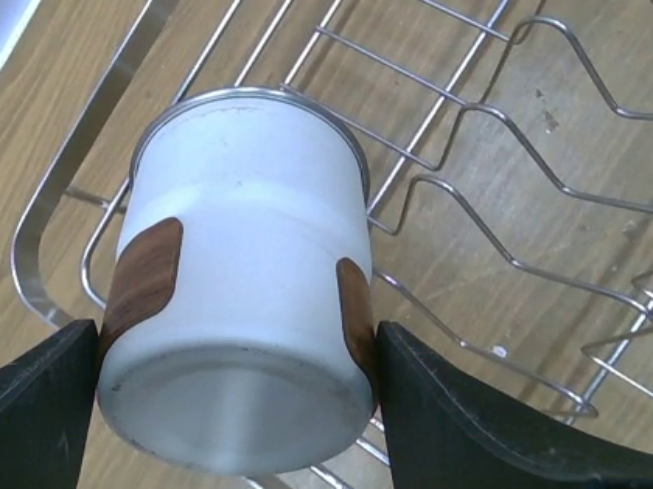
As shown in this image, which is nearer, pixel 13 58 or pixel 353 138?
pixel 353 138

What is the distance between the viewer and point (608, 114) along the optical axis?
27.5 cm

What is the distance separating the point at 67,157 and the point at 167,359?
0.757 feet

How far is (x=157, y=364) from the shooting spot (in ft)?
0.383

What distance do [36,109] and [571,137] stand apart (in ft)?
0.874

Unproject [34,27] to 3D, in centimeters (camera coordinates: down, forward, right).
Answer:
(-12.0, 32.1, -16.0)

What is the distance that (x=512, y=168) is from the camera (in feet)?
0.912

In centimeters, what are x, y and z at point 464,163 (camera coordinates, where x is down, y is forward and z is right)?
(-3.6, 28.1, 6.1)

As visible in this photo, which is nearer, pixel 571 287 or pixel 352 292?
pixel 352 292

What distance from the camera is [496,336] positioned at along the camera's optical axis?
27.3 centimetres

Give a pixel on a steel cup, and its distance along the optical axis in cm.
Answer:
(238, 298), 11.9 cm

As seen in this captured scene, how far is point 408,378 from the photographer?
0.115 meters

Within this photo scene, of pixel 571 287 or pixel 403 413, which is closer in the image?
pixel 403 413

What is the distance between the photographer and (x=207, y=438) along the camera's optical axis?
0.134 metres

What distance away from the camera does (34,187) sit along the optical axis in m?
0.311

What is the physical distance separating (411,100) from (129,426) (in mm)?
207

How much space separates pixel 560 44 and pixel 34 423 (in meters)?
0.265

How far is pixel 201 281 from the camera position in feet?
0.400
